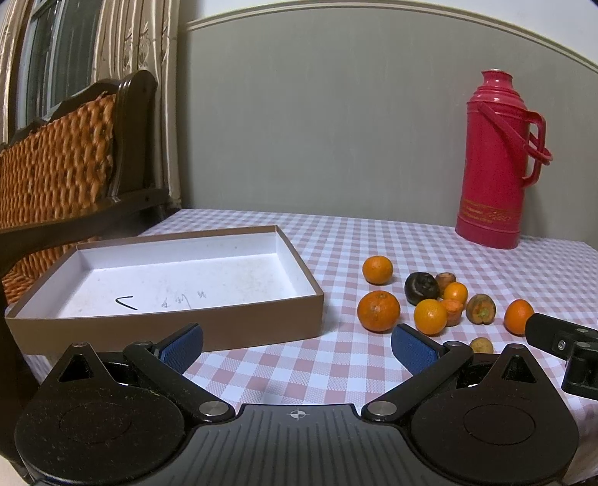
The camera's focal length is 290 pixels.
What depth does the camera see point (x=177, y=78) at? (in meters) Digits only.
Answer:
0.664
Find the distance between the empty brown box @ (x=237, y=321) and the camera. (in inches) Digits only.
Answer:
8.9
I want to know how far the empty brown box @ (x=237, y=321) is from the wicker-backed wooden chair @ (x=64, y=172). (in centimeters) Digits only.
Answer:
76.0
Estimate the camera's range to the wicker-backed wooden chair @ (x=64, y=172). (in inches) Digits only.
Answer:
23.2
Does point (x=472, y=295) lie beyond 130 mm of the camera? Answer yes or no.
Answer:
Yes.
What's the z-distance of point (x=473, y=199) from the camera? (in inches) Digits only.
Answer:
19.6
